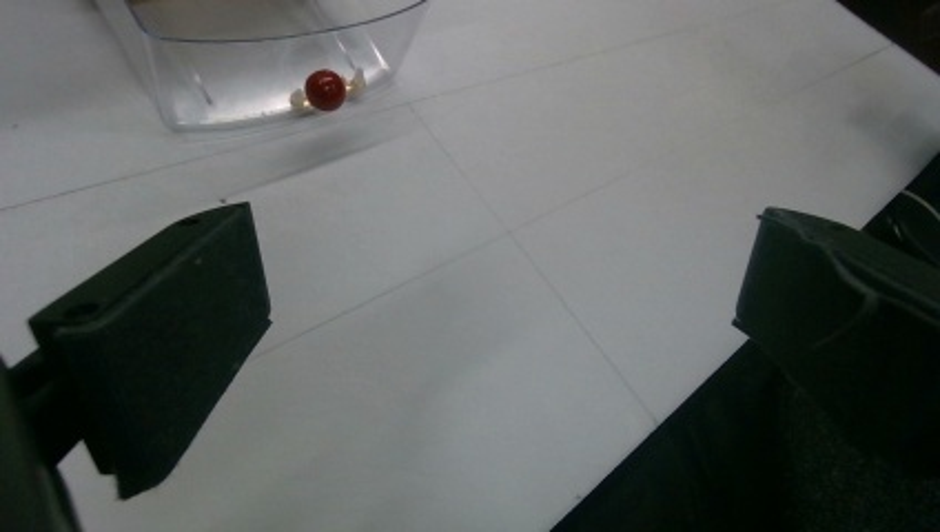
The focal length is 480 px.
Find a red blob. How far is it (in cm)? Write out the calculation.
Pixel: (324, 87)
Endpoints: (304, 89), (344, 89)
Span in pixels = 344 - 304 = 40 px
Real span ≈ 1.6 cm
Distance from the camera = focal length * real span / span in pixels = 480 * 1.6 / 40 = 19.2 cm
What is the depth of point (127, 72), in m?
0.217
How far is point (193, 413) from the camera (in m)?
0.069
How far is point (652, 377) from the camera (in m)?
0.211
